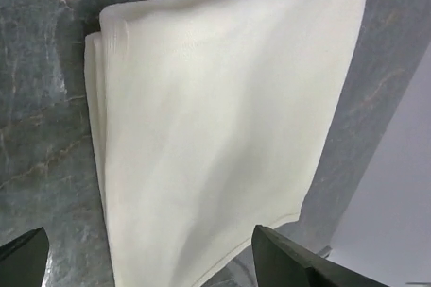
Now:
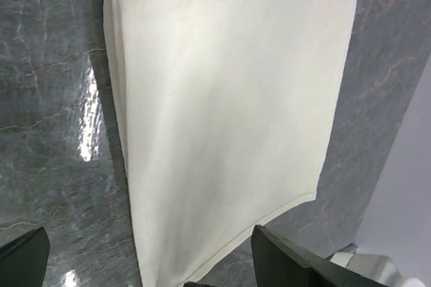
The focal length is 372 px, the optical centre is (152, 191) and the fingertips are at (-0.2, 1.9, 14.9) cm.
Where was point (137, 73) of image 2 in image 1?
[123, 114]
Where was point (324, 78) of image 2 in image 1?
[319, 104]
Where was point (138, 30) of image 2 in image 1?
[126, 75]
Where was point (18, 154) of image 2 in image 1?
out of view
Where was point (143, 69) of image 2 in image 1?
[130, 110]
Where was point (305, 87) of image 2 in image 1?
[299, 114]
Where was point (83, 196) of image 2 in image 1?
[56, 251]
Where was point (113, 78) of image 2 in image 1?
[94, 127]
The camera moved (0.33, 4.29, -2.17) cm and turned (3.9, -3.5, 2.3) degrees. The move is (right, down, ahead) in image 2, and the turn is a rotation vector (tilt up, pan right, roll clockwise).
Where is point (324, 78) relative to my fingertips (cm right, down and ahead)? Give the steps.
Same point in image 1: (319, 104)
Lens distortion: small
Without the rotation = (319, 104) rotated by (-3.9, 3.5, -2.3) degrees = (341, 121)
Shift in y = 121 - 78 = 43 px
Pixels from centre = 121 - 191 = -70 px
Depth = (focal length × move down - pixels from centre × move ahead) / shift = (372 × 4.29 - (-70) × (-2.17)) / 43 = (1595.88 - 151.9) / 43 = 1443.98 / 43 = 33.6 cm
Right of the camera = (x - centre x) × depth / focal length = (324 - 152) × 33.6 / 372 = 15.5 cm
Down from the camera = (y - centre y) × depth / focal length = (78 - 191) × 33.6 / 372 = -10.2 cm
Offset = (right, down, depth) - fingertips = (15.5, -10.2, 33.6) - (-0.2, 1.9, 14.9) = (15.7, -12.1, 18.7) cm
Between the fingers? no
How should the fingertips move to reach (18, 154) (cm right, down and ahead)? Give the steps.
Same point in image 1: out of view, so can't triangulate
Depth by eye ≈ 17.7 cm
Right of the camera = (x - centre x) × depth / focal length = (18 - 152) × 17.7 / 372 = -6.4 cm
Down from the camera = (y - centre y) × depth / focal length = (154 - 191) × 17.7 / 372 = -1.8 cm
Offset = (right, down, depth) - fingertips = (-6.4, -1.8, 17.7) - (-0.2, 1.9, 14.9) = (-6.2, -3.7, 2.8) cm
Between the fingers? no
